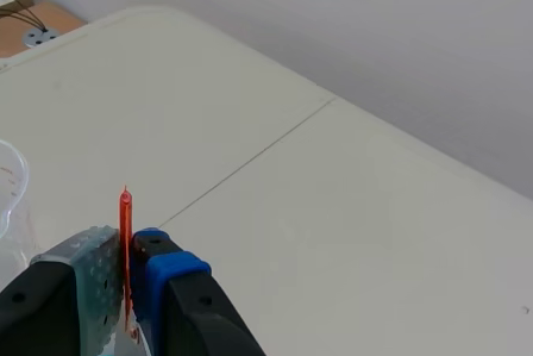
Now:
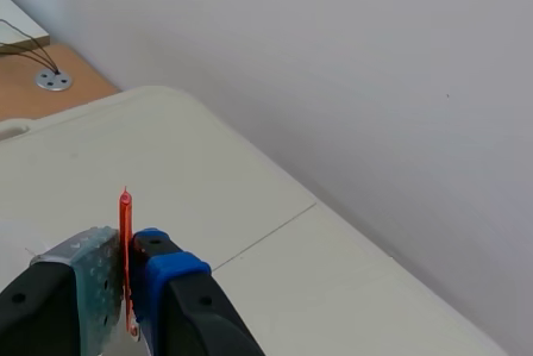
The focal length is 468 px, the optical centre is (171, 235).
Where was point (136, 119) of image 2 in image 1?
[121, 41]
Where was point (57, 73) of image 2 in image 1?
[45, 30]
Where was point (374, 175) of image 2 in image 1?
[395, 68]
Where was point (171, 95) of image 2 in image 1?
[158, 13]
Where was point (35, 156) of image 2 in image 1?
[15, 91]
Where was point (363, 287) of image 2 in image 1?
[397, 179]
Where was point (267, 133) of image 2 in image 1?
[271, 48]
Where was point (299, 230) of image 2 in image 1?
[316, 129]
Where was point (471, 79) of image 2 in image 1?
out of view
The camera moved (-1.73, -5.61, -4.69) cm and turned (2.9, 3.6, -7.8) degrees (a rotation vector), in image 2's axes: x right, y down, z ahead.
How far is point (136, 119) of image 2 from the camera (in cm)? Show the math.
In image 1: (121, 41)
Lens distortion: small
Corrected for the turn = (121, 41) rotated by (-2.9, -3.6, 7.8) degrees = (117, 60)
Disparity in y = 60 - 119 = -59 px
Pixels from centre = 60 - 235 = -175 px
Depth = (focal length · move down - pixels from centre · move ahead) / disparity = (468 · (-5.61) - (-175) · (-4.69)) / (-59) = (-2625.48 - 820.75) / (-59) = -3446.23 / (-59) = 58.4 cm
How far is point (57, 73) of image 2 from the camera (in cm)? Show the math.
In image 1: (45, 30)
Lens distortion: small
Corrected for the turn = (45, 30) rotated by (-2.9, -3.6, 7.8) degrees = (44, 37)
Disparity in y = 37 - 73 = -36 px
Pixels from centre = 37 - 235 = -198 px
Depth = (focal length · move down - pixels from centre · move ahead) / disparity = (468 · (-5.61) - (-198) · (-4.69)) / (-36) = (-2625.48 - 928.62) / (-36) = -3554.1 / (-36) = 98.7 cm
